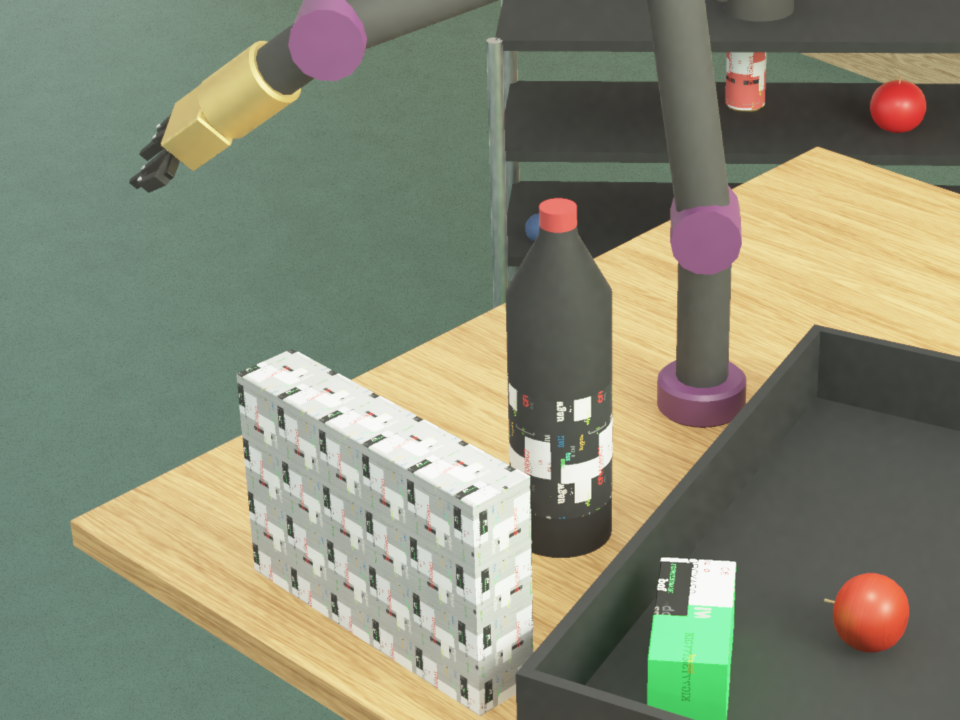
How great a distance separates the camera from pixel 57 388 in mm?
3657

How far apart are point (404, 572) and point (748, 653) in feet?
0.94

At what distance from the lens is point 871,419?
81.77 inches

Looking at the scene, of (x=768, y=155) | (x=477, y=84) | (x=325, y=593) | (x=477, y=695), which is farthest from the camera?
(x=477, y=84)

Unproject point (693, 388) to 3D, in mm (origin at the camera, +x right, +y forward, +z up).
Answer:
(199, 2073, -27)

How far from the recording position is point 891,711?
1.70m

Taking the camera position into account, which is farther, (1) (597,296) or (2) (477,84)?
(2) (477,84)

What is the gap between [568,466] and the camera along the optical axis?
6.077ft

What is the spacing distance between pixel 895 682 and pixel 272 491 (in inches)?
20.58

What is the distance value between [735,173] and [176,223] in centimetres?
108.2

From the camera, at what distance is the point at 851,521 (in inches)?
75.95

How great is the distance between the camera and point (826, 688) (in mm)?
1727

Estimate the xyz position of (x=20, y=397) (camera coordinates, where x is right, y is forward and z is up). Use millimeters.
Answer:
(-752, 3634, -61)

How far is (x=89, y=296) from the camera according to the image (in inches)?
155.13

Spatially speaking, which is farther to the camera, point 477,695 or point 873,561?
point 873,561

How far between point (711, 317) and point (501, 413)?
22.4 centimetres

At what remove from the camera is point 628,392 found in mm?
2139
